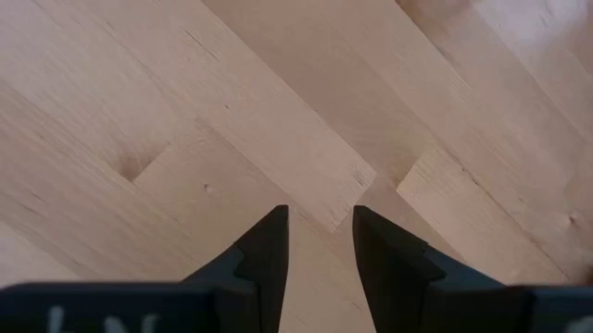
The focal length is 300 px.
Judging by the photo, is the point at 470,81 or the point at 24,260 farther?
the point at 470,81

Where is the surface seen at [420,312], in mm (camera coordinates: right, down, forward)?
(26, 30, 62)

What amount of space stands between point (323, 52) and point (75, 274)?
0.565ft

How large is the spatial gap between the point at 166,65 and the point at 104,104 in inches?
1.41

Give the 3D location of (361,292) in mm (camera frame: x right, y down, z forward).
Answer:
(38, 74, 177)

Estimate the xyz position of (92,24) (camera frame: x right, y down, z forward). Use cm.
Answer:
(-10.0, -7.0, 14.5)

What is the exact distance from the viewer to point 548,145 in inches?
8.75

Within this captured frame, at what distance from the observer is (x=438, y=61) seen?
199 mm

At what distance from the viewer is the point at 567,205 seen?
8.81 inches

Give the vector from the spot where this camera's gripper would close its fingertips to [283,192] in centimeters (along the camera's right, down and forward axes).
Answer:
(-1.8, -0.4, 5.8)

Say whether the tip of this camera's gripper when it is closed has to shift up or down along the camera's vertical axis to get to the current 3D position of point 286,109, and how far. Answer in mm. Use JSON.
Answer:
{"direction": "up", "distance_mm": 51}

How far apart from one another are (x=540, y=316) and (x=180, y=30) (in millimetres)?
175

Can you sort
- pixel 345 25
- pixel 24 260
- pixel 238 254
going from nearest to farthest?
1. pixel 238 254
2. pixel 24 260
3. pixel 345 25

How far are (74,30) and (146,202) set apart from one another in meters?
0.089

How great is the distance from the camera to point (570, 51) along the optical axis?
0.231 metres

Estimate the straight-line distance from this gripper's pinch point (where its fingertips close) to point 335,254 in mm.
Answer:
73

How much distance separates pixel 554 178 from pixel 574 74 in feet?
0.278

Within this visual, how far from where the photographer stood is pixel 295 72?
172 mm

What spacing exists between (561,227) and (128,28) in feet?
1.026

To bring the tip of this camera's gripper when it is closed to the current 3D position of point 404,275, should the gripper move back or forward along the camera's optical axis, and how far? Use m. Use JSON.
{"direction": "back", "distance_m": 0.040}

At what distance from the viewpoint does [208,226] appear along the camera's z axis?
0.156 meters

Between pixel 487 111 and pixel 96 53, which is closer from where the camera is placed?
pixel 96 53

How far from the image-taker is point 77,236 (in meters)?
0.140

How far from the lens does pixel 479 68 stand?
208mm

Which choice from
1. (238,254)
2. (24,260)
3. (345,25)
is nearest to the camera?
(238,254)

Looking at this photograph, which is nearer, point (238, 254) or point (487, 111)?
point (238, 254)

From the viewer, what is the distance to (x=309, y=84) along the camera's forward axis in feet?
0.570
